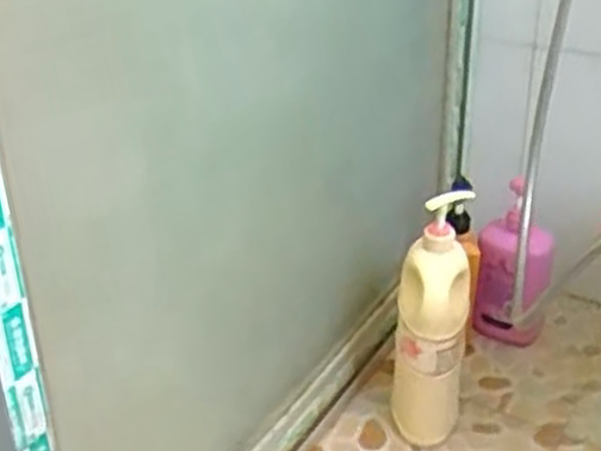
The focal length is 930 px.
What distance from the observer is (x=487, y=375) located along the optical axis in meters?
1.303

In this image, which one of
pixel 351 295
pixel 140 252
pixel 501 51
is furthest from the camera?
pixel 501 51

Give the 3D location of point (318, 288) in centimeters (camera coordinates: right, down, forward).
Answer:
(2.3, 7.9, 117.9)

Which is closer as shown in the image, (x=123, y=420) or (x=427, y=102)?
(x=123, y=420)

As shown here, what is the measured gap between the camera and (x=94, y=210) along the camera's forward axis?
0.734 metres

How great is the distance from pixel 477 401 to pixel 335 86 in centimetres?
47.4

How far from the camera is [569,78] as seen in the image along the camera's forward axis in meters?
1.239

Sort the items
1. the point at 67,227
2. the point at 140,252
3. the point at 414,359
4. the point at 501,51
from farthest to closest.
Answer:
the point at 501,51
the point at 414,359
the point at 140,252
the point at 67,227

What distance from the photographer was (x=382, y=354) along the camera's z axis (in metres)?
1.345

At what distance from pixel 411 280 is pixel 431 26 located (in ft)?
1.208

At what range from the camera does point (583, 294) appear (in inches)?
58.88

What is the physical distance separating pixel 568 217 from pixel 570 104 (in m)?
0.156

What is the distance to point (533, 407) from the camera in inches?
49.53

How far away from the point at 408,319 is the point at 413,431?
0.200m

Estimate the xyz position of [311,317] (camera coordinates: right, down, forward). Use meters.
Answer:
(0.014, 0.115, 1.158)

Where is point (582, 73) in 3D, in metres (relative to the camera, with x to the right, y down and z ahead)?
(0.369, -0.199, 1.233)

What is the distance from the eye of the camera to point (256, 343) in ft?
3.468

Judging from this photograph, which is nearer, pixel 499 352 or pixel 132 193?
pixel 132 193

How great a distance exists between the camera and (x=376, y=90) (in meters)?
1.157

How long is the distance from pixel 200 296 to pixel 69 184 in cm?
29.6

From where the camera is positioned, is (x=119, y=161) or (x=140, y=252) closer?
(x=119, y=161)

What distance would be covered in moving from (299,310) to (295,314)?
11 millimetres

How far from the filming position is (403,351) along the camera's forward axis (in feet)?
3.629
